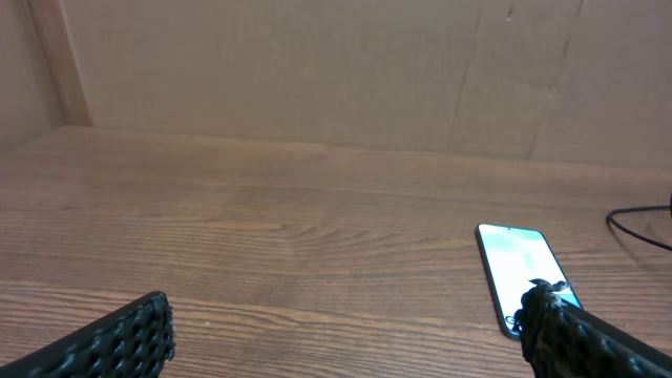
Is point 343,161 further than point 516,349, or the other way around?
point 343,161

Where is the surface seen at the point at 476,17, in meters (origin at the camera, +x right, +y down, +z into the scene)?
(0.212, -0.262, 0.515)

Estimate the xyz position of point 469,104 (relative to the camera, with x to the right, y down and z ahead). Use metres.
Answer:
(0.226, -0.145, 0.577)

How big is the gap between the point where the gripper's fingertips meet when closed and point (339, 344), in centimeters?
20.0

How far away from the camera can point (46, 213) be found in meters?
0.41

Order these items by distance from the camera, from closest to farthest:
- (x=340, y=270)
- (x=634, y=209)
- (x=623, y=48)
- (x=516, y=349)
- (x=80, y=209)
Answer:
(x=516, y=349)
(x=340, y=270)
(x=80, y=209)
(x=634, y=209)
(x=623, y=48)

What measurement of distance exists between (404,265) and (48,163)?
54.6 centimetres

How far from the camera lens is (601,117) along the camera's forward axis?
572 millimetres

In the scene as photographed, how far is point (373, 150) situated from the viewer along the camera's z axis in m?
0.61

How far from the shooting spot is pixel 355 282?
33.2 centimetres

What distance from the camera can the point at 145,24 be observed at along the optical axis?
55.0 cm

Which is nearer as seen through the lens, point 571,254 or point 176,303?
point 176,303

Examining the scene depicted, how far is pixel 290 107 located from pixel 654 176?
628 millimetres

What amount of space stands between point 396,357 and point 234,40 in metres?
0.52

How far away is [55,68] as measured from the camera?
1.955ft

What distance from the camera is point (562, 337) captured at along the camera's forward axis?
77 mm

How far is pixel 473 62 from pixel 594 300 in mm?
383

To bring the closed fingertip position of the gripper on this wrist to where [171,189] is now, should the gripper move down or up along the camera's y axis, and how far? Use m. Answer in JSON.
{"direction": "up", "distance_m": 0.034}

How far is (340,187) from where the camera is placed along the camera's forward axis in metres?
0.49

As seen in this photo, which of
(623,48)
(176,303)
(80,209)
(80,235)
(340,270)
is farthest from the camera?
(623,48)

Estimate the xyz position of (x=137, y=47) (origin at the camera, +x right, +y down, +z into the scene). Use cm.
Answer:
(-33.6, -23.9, 56.9)

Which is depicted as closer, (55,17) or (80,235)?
(80,235)

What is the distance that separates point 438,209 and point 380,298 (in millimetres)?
181

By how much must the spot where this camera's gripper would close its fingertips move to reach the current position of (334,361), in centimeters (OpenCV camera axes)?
(-0.1, 9.8, 16.5)

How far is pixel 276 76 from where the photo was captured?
0.58 m

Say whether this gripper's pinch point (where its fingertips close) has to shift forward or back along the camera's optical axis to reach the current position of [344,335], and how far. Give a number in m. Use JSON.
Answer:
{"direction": "forward", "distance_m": 0.186}

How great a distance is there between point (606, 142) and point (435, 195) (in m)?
0.36
